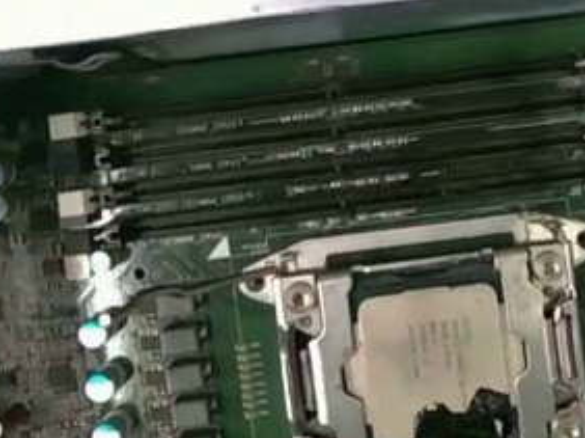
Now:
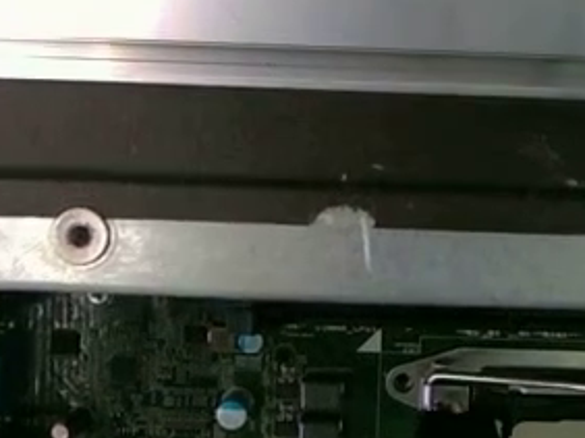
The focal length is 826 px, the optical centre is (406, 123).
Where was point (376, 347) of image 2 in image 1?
[225, 252]
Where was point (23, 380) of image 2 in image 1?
out of view
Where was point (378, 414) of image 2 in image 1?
[237, 314]
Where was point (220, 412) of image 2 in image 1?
[82, 332]
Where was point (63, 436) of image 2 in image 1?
out of view
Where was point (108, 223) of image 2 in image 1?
moved
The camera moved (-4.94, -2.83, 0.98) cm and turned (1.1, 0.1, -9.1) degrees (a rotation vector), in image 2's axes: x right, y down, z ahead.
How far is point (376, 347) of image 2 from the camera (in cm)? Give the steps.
In image 1: (225, 252)
Lens distortion: small
Corrected for the turn = (225, 252) rotated by (-1.1, -0.1, 9.1) degrees = (204, 238)
Parallax in x = 204 - 376 = -172 px
Pixels from centre = 204 - 406 = -202 px
Depth = (focal length * move right - pixels from centre * move ahead) / parallax = (826 * (-4.94) - (-202) * 0.98) / (-172) = (-4080.44 - (-197.96)) / (-172) = -3882.48 / (-172) = 22.6 cm
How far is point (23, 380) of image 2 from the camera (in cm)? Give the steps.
In image 1: out of view, so can't triangulate
Estimated depth ~ 22.1 cm
